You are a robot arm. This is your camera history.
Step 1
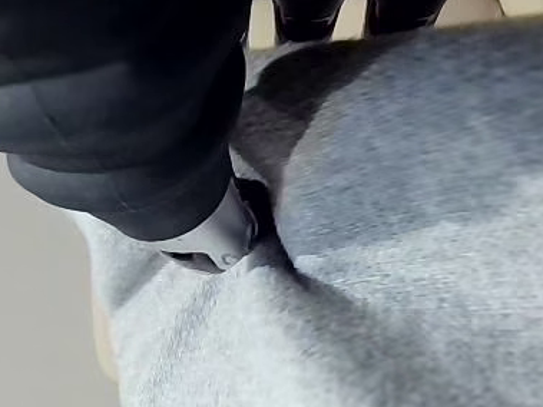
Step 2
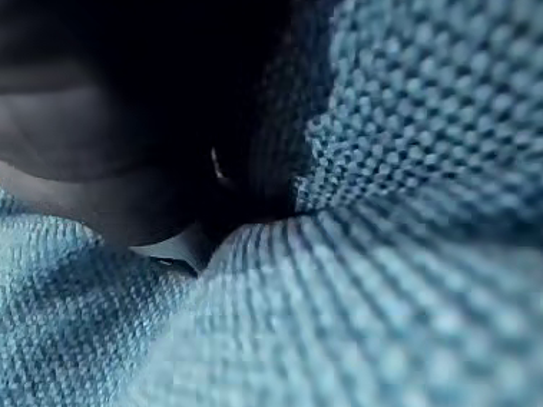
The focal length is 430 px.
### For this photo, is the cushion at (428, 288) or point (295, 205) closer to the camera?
The cushion at (428, 288)

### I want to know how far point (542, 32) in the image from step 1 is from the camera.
Roughly 8.9 cm

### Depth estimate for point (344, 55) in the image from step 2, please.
Roughly 5.3 cm

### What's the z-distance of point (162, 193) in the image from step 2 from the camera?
Roughly 6.4 cm

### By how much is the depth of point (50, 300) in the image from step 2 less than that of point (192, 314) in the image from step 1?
2.5 cm

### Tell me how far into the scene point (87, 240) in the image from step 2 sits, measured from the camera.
Roughly 8.5 cm

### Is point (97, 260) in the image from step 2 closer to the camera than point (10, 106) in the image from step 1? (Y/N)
N

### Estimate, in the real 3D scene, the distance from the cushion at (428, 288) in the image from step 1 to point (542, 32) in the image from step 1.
Roughly 5.4 cm

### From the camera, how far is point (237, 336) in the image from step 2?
Roughly 5.5 cm

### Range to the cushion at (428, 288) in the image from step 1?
Roughly 7.8 cm

